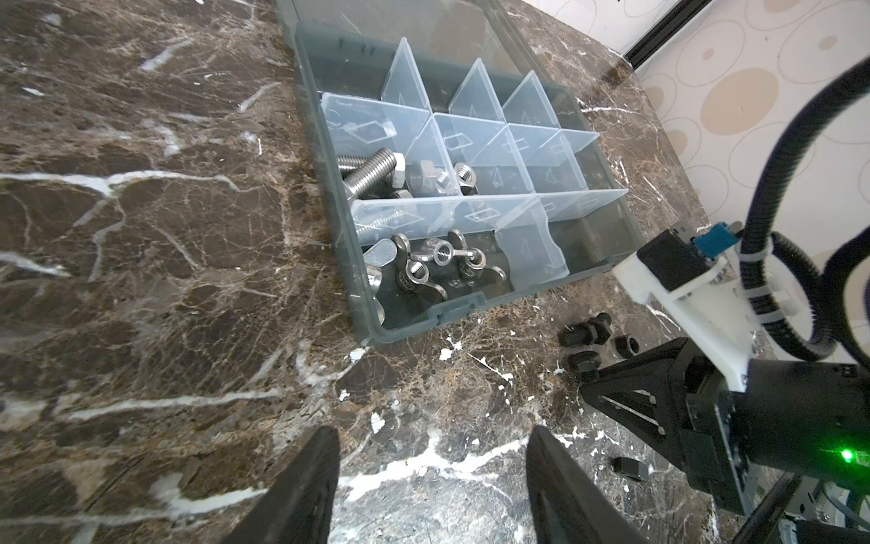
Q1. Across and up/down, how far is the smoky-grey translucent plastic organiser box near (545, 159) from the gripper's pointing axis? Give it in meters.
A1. 0.114 meters right, then 0.043 meters up

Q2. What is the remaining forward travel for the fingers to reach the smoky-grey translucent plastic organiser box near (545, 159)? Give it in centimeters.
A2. about 25.6 centimeters

